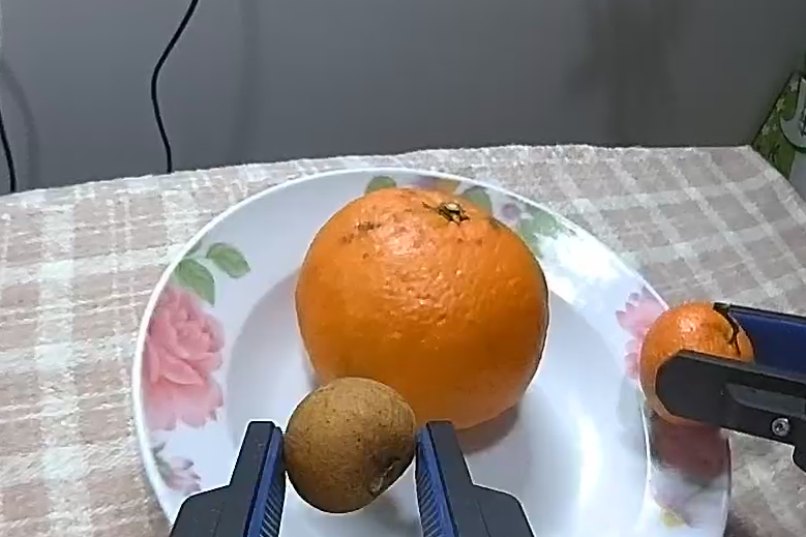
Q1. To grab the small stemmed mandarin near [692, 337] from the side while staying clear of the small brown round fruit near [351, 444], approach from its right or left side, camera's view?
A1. right

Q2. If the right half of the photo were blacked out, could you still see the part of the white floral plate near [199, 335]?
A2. yes

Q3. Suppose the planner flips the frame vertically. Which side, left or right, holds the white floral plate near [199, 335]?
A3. left

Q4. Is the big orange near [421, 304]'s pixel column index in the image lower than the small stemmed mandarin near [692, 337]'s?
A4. yes

